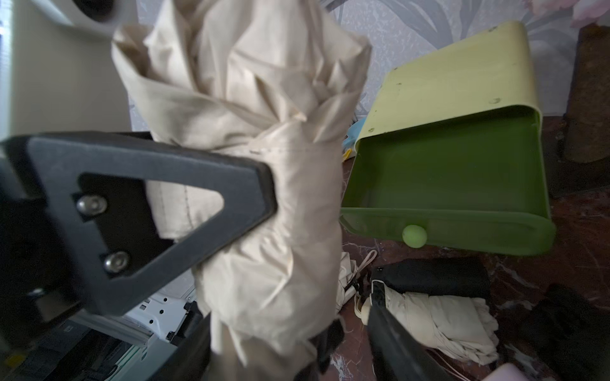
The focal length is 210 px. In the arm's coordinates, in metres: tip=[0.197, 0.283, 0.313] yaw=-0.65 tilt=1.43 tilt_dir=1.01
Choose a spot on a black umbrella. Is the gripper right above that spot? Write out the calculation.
Black umbrella: pixel (435, 275)
Going straight down, the gripper lands at: (299, 314)
Error right in the picture ≈ 0.070 m
Error up in the picture ≈ 0.139 m
Picture right, in the arm's axes = (cos(yaw), sin(yaw)) = (cos(-0.65), sin(-0.65)) = (0.796, -0.605)
Picture up, in the arm's axes = (-sin(yaw), cos(yaw)) = (0.605, 0.796)
Move = error right × picture right + error up × picture up = 0.070 × (0.796, -0.605) + 0.139 × (0.605, 0.796) = (0.140, 0.068) m
Target = tip + move = (0.197, 0.283) + (0.140, 0.068) = (0.337, 0.351) m
Length of the move = √(0.140² + 0.068²) = 0.156 m
Lined up (within 0.02 m)? 0.156 ≥ 0.02, so no
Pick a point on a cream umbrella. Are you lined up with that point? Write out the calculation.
Cream umbrella: pixel (305, 184)
Going straight down, the gripper lands at: (299, 314)
Error right in the picture ≈ 0.035 m
Error up in the picture ≈ 0.007 m
Picture right, in the arm's axes = (cos(yaw), sin(yaw)) = (cos(-0.65), sin(-0.65)) = (0.796, -0.605)
Picture up, in the arm's axes = (-sin(yaw), cos(yaw)) = (0.605, 0.796)
Move = error right × picture right + error up × picture up = 0.035 × (0.796, -0.605) + 0.007 × (0.605, 0.796) = (0.032, -0.016) m
Target = tip + move = (0.197, 0.283) + (0.032, -0.016) = (0.229, 0.267) m
Length of the move = √(0.032² + (-0.016)²) = 0.036 m
Lined up (within 0.02 m)? 0.036 ≥ 0.02, so no
